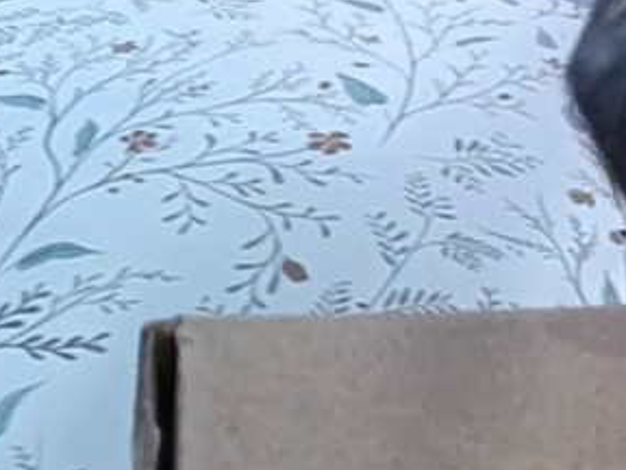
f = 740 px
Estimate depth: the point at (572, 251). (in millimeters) Estimated at 258 mm.
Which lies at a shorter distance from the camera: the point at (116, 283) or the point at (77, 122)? The point at (116, 283) is closest.
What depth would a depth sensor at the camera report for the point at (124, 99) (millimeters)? About 312 mm.
